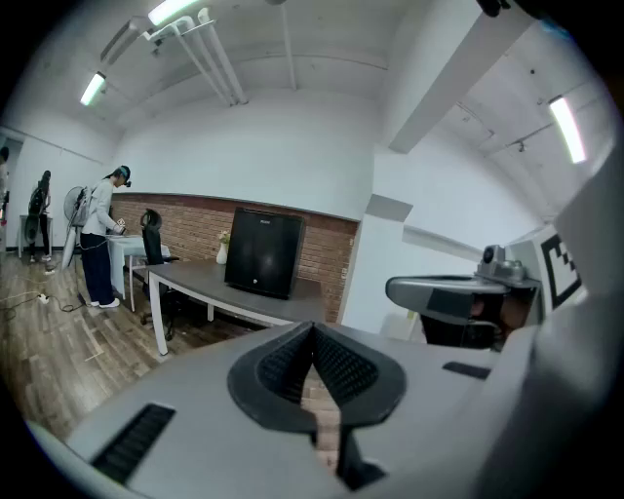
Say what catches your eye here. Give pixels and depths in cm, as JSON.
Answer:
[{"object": "fridge", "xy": [260, 253], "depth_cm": 82.1}]

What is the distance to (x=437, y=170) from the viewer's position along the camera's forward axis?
4.189ft

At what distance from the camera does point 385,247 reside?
4.311ft

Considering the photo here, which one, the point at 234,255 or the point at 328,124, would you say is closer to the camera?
the point at 234,255

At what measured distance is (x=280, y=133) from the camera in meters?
1.382

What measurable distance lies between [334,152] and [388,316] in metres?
1.787

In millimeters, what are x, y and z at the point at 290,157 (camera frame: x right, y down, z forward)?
(-222, -965, 1389)

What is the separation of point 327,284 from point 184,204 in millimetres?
2112

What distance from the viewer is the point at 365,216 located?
131.3cm

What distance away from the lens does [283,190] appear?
55.23 inches

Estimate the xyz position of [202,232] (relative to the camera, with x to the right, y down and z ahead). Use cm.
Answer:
(-134.5, -21.0, 157.7)

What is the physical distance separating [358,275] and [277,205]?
1045mm

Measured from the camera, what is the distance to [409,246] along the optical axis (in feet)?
4.623

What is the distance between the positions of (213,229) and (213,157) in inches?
34.96

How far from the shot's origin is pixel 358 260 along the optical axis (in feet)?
4.358

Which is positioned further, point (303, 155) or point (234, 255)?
point (303, 155)

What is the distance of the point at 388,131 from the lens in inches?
43.75

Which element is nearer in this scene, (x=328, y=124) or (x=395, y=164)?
(x=395, y=164)
